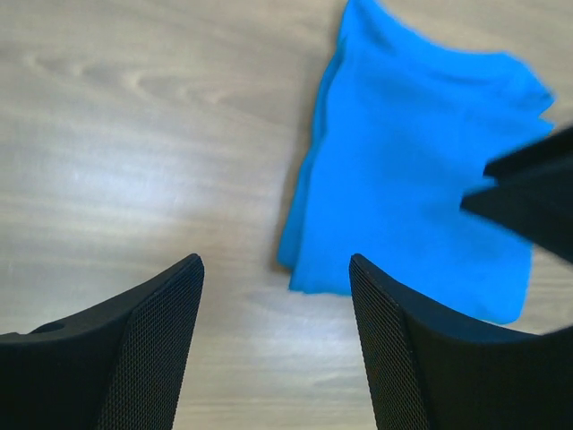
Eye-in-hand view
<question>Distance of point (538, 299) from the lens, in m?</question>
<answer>0.355m</answer>
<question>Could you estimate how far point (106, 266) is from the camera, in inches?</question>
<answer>9.5in</answer>
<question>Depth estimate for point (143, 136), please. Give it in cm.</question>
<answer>24.8cm</answer>
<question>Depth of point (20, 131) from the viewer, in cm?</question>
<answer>22.7cm</answer>
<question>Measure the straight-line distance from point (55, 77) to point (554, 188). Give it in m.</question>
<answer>0.307m</answer>
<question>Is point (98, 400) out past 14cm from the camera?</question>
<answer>No</answer>
